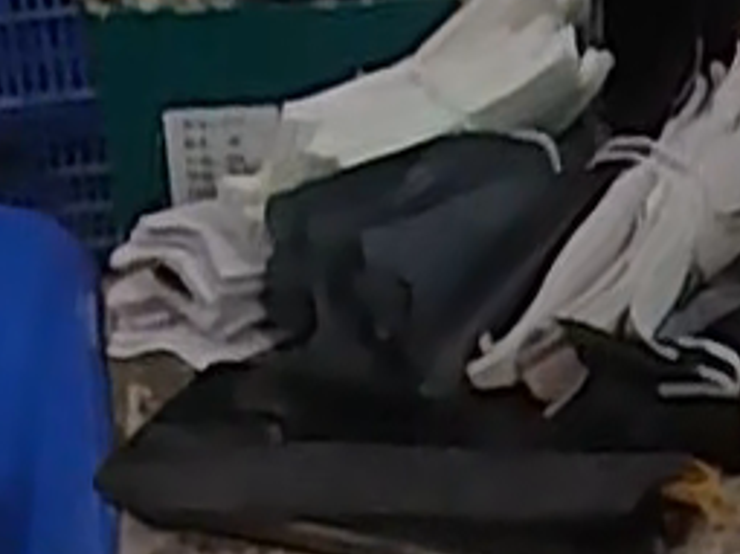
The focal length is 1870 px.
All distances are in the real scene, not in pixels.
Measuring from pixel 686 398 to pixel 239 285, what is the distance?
16.2 cm

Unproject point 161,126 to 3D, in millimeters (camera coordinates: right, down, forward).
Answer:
(-71, -51, 641)

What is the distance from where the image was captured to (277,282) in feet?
1.983

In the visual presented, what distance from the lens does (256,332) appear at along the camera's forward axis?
0.617 meters

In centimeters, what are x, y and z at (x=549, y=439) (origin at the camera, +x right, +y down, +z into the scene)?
(5.3, 4.8, 54.6)

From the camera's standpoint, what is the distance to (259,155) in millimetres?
619

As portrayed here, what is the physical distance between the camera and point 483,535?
0.482 meters

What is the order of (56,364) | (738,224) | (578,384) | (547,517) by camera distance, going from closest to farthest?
(547,517), (578,384), (738,224), (56,364)

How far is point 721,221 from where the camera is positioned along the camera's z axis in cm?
59.6

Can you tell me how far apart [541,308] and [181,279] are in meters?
0.128

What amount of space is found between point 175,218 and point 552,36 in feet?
0.485

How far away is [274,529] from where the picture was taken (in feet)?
1.652

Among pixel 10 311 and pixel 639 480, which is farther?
pixel 10 311

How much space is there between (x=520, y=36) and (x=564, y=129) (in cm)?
5.4

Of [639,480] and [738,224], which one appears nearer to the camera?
[639,480]

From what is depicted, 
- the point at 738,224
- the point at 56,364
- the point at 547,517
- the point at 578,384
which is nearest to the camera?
the point at 547,517

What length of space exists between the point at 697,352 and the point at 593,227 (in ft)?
0.168

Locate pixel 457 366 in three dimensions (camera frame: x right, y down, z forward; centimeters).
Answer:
(2.6, 2.7, 56.6)

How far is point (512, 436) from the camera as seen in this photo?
1.796ft

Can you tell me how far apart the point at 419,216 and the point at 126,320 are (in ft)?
0.392

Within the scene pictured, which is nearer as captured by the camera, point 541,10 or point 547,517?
point 547,517

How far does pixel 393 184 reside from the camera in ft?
1.907

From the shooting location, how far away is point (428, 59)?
63.9 centimetres
